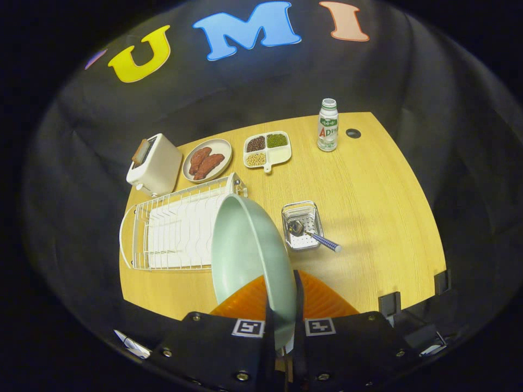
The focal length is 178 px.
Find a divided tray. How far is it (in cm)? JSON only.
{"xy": [266, 150], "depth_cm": 52.9}
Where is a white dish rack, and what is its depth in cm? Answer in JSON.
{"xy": [174, 228], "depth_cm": 45.6}
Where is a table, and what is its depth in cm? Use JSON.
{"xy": [380, 218], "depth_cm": 41.1}
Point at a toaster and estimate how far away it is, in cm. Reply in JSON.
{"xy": [154, 164], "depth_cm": 42.9}
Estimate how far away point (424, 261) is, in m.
0.340
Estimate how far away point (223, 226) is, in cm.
23.1
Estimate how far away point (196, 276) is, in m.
0.394
